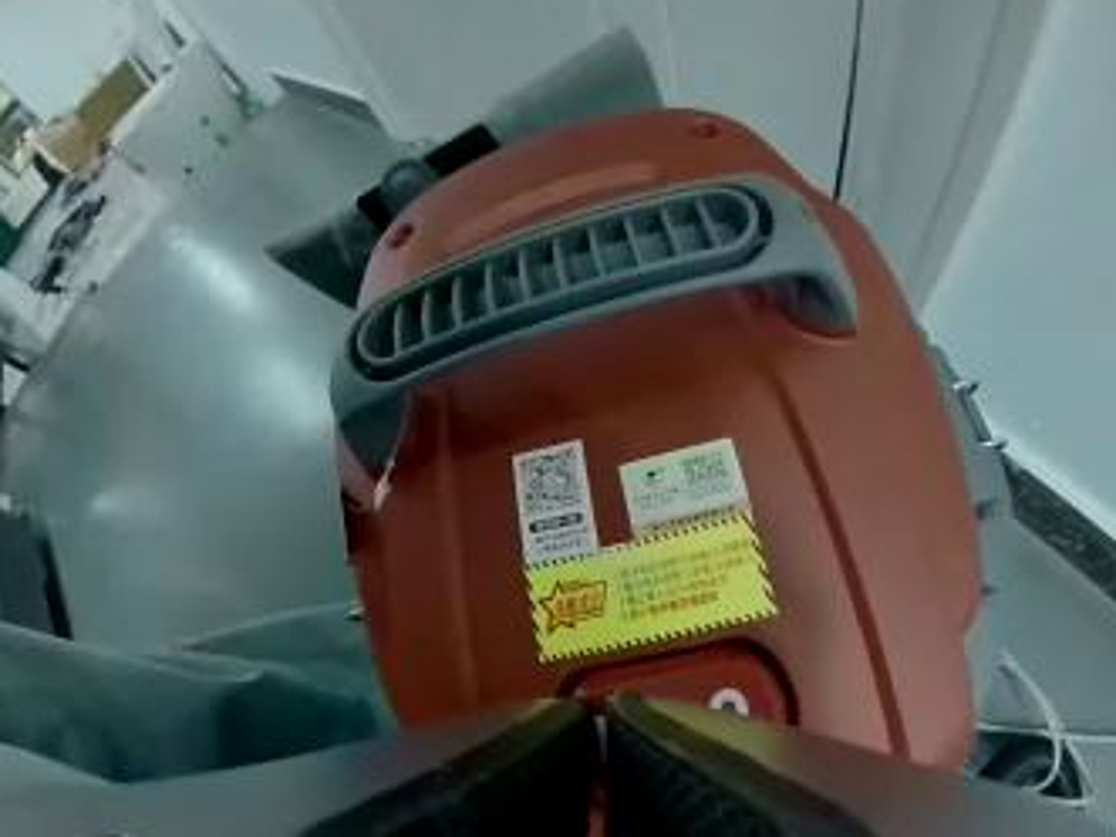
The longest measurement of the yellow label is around 2.3 inches.
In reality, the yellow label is 1.0 inches wide.
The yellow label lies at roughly 4.9 inches from the camera.
